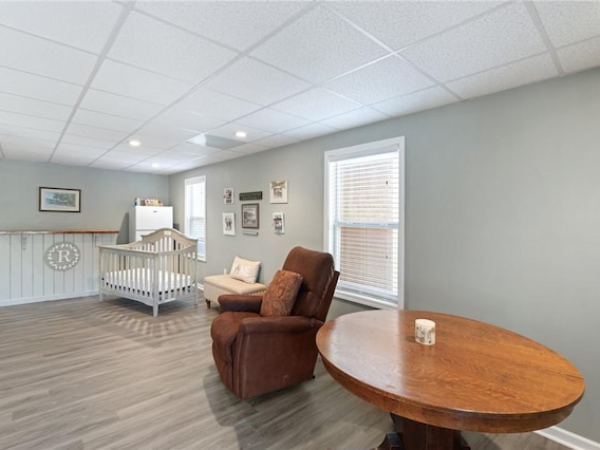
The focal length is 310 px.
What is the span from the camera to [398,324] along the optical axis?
1.97 m

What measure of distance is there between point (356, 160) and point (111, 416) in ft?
10.6

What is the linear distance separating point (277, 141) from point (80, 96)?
2.17 meters

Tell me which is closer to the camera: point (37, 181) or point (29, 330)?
point (29, 330)

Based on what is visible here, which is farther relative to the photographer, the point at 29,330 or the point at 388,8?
the point at 29,330

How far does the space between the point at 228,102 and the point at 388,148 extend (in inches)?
64.6

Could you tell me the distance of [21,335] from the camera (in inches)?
139

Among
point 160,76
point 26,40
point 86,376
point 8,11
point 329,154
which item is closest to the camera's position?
point 8,11

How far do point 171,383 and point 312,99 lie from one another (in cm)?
275

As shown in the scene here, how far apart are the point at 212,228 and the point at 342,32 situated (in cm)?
460

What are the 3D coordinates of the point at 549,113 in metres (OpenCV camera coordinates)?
(1.77, -0.79, 2.24)

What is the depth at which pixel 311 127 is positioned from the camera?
3430mm

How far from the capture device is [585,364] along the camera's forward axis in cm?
208

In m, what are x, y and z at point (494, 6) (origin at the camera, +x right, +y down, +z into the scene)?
(0.92, -1.04, 1.49)

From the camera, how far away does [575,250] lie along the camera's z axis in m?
2.13

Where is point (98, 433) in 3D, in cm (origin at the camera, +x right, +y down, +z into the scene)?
(-134, 139, 198)

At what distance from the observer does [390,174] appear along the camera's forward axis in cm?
320

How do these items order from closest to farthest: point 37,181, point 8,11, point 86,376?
point 8,11 < point 86,376 < point 37,181

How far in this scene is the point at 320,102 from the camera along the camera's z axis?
2.71m

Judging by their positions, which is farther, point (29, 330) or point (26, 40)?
point (29, 330)

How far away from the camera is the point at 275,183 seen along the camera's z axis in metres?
4.42

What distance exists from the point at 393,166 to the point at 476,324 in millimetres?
1723

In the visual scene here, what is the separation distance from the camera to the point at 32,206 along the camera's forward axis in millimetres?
5608
